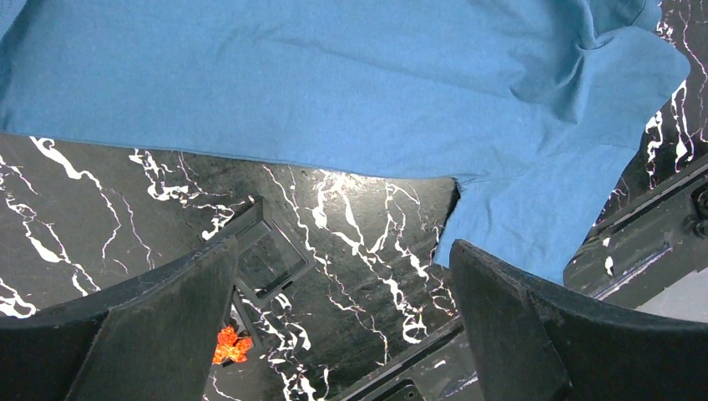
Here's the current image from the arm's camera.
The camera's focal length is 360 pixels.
What's the distance from my viewpoint to the spot at pixel [585, 31]?
(1) 0.19 m (2) 0.29 m (3) 0.45 m
(2) 0.29 m
What's the distance from my viewpoint to the spot at pixel [599, 30]?
(1) 0.62 m (2) 1.11 m (3) 0.35 m
(3) 0.35 m
What's the distance from my viewpoint to the spot at pixel [130, 366]?
(1) 0.08 m (2) 0.11 m
(1) 0.08 m
What's the distance from my viewpoint to the spot at pixel [532, 101]?
(1) 0.34 m (2) 0.75 m (3) 0.16 m
(1) 0.34 m
What's the distance from my viewpoint to the spot at pixel [277, 341]?
(1) 0.54 m (2) 0.23 m (3) 0.36 m
(3) 0.36 m
What's the distance from my viewpoint to the spot at pixel [321, 145]?
(1) 0.45 m (2) 0.32 m
(2) 0.32 m
